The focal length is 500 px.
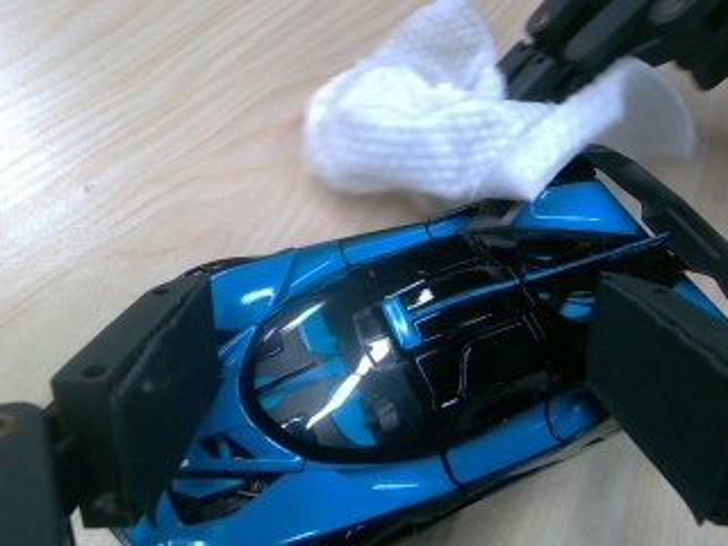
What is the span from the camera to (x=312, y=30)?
0.23m

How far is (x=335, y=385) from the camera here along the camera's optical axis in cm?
9.8

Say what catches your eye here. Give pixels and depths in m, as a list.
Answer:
- wipe (431,126): 0.139 m

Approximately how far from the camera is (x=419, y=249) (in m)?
0.11

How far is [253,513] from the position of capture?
85 millimetres

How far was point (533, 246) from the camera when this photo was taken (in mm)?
117

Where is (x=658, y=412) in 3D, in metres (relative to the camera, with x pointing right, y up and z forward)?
(0.042, -0.020, 0.071)

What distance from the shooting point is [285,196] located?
0.16 m

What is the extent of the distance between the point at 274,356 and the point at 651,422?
0.07 metres

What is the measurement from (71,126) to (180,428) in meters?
0.14

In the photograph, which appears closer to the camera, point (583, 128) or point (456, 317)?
point (456, 317)

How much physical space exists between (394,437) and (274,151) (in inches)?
4.56

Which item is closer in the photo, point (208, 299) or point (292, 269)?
point (208, 299)

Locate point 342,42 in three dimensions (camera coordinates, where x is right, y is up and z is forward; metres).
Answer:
(-0.010, 0.105, 0.223)

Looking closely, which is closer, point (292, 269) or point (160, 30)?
point (292, 269)

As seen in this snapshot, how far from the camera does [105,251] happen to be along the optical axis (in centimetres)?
14.0

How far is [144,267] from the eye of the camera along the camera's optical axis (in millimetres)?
138

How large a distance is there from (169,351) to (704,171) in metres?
0.21
